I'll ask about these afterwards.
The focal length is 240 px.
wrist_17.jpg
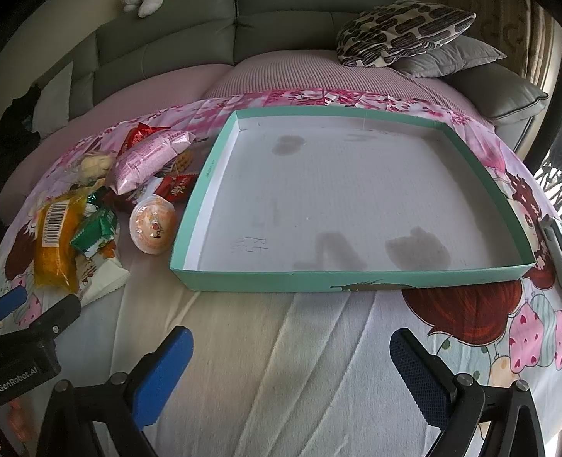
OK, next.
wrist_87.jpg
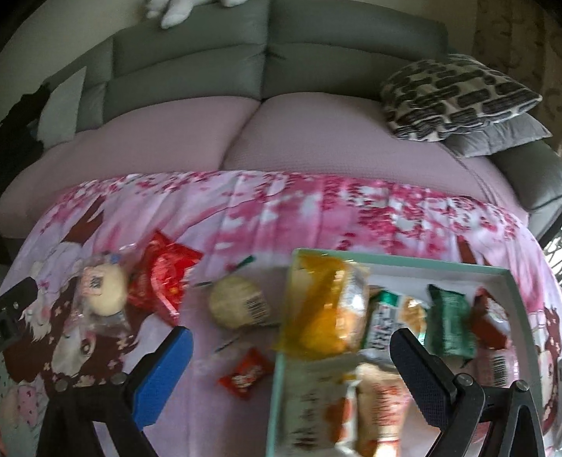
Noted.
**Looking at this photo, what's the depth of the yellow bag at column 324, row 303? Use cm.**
approx. 16.3 centimetres

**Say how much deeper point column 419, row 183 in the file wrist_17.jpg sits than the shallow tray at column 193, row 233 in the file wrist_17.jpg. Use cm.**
approx. 3.6 centimetres

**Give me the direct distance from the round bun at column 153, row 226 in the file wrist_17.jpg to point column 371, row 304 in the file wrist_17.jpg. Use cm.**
approx. 17.5 centimetres

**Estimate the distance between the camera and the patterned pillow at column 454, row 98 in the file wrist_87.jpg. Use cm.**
approx. 36.0 centimetres

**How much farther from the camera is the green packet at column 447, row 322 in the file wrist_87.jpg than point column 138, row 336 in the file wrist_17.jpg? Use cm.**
2.5 centimetres

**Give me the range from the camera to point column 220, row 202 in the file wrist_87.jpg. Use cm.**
approx. 31.0 centimetres

